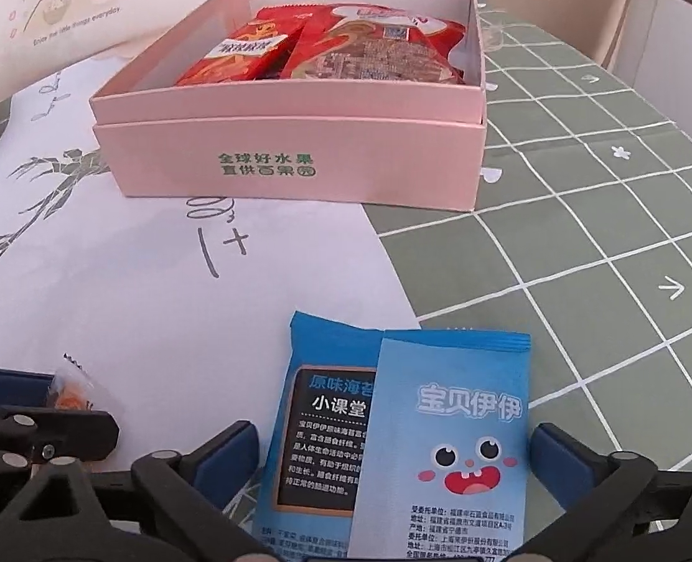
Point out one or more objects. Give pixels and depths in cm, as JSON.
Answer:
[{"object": "green checked tablecloth", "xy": [634, 249], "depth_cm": 19.8}, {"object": "blue snack pack", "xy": [407, 435], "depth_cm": 12.7}]

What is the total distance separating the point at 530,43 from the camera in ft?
1.175

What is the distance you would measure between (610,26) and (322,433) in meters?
1.095

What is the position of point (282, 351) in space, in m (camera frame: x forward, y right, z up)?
(0.179, -0.025, -0.027)

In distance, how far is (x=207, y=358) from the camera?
180mm

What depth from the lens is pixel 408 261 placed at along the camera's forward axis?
0.203 metres

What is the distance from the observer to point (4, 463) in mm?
88

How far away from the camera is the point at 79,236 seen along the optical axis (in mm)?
239

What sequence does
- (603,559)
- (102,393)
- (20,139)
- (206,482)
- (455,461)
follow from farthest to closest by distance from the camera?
1. (20,139)
2. (102,393)
3. (455,461)
4. (206,482)
5. (603,559)

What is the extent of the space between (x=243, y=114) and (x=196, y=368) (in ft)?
0.364

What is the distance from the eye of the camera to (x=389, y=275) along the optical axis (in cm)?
19.9

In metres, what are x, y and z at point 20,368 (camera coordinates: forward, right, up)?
(0.185, -0.162, -0.038)

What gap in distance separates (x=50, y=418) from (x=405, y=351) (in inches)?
4.68

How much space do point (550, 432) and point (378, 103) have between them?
5.54 inches

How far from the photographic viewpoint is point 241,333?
0.186 metres

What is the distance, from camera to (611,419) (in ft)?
0.483

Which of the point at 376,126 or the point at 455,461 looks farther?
the point at 376,126

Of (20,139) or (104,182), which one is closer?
(104,182)
